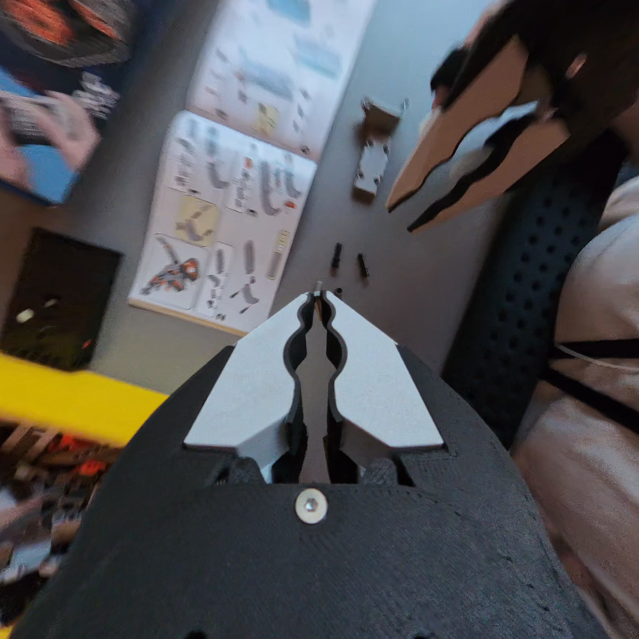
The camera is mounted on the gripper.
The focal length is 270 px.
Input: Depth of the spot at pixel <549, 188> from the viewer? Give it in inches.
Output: 10.7 inches
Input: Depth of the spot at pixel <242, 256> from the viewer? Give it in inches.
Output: 10.0 inches
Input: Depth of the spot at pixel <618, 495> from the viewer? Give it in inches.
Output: 8.2 inches
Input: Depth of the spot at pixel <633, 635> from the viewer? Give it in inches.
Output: 7.3 inches
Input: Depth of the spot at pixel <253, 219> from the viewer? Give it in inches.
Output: 9.8 inches
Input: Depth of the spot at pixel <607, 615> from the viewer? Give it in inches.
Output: 8.0 inches
